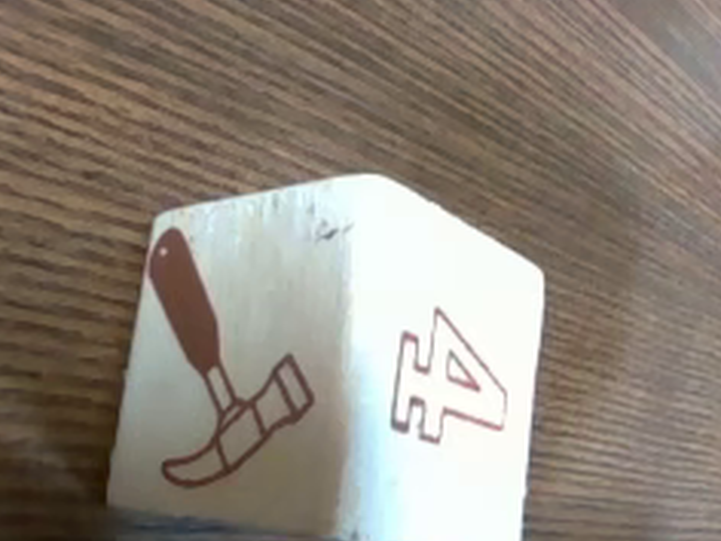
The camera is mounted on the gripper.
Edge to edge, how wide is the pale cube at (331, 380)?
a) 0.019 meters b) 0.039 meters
b)
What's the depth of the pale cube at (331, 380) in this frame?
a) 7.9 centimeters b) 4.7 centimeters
a)
